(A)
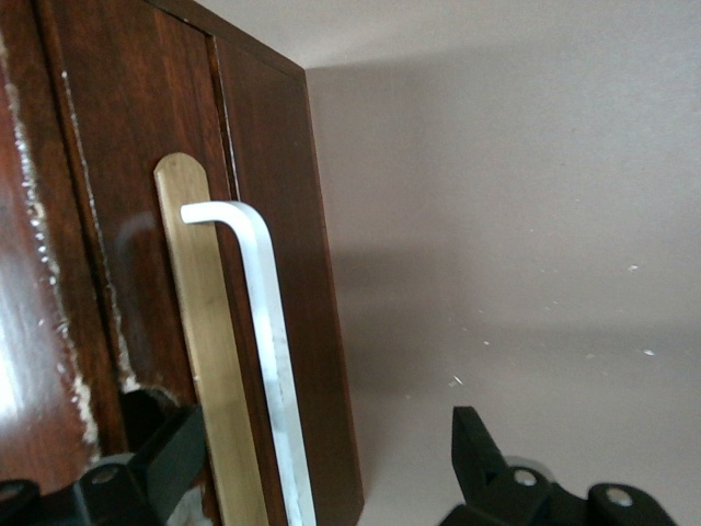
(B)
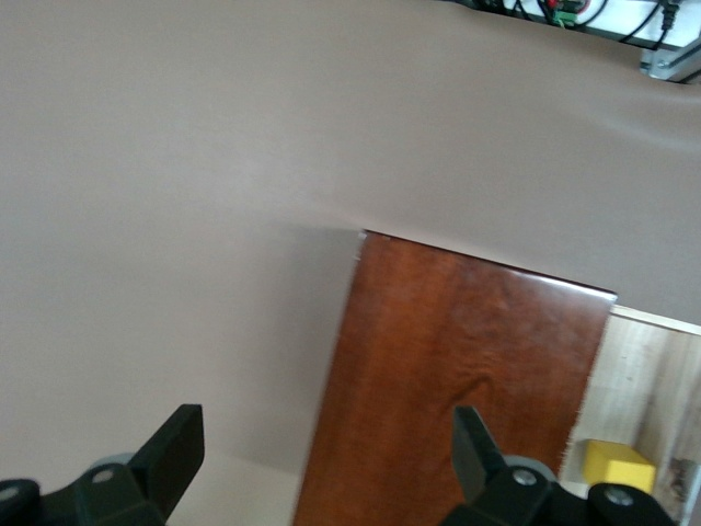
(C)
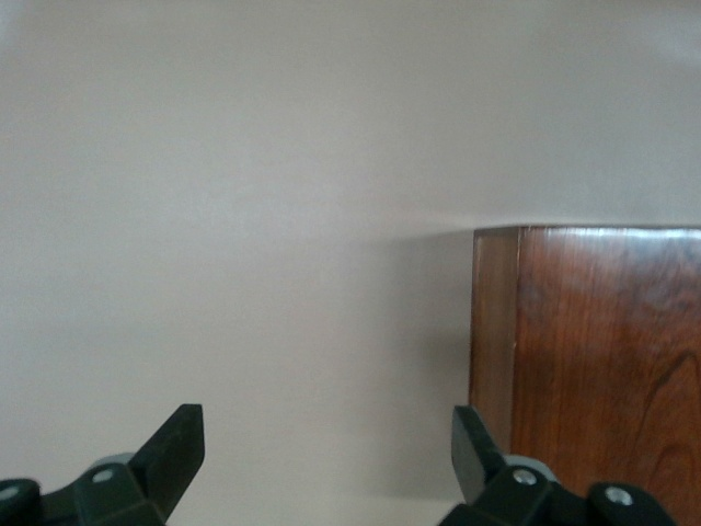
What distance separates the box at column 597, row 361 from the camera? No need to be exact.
395 mm.
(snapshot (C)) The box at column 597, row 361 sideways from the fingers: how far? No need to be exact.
Right: 238 mm.
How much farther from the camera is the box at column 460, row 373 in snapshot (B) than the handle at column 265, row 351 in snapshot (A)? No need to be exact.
261 mm.
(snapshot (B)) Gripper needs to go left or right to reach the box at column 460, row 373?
Right.
